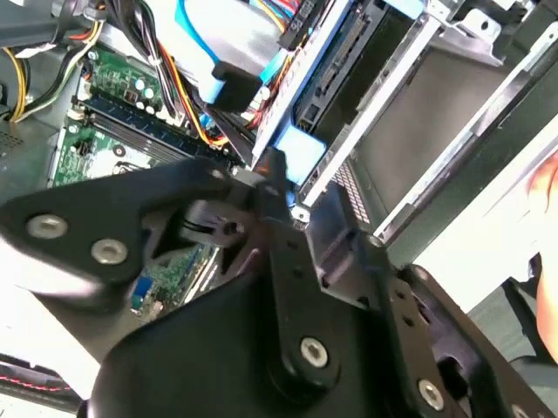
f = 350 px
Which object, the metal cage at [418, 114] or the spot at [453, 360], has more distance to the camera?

The metal cage at [418, 114]

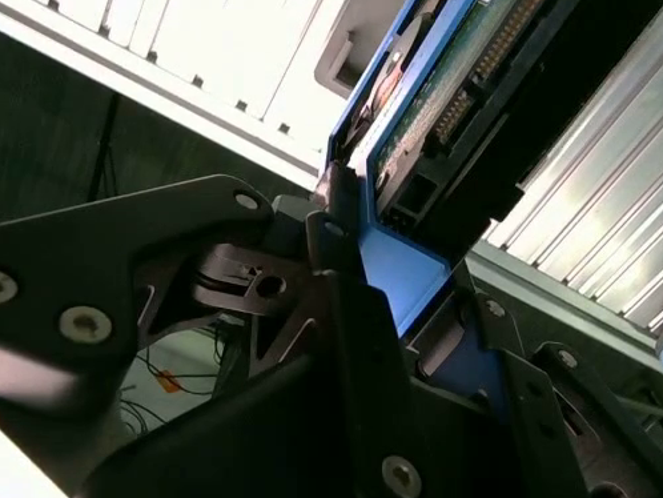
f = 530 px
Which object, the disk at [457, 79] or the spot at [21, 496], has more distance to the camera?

The disk at [457, 79]

